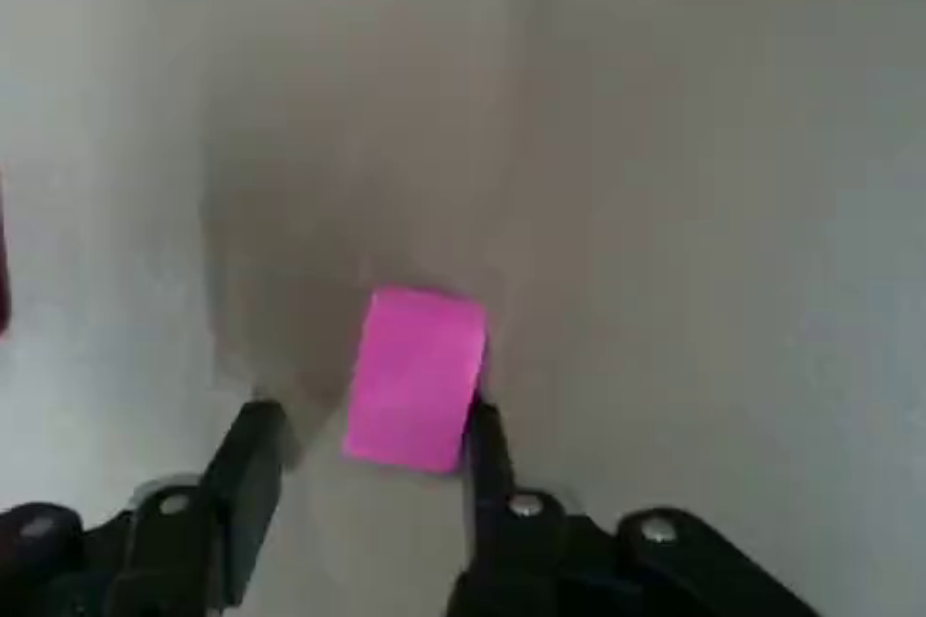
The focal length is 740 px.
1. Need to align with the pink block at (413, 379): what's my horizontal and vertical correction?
Approximately 0.009 m to the right and 0.018 m up.
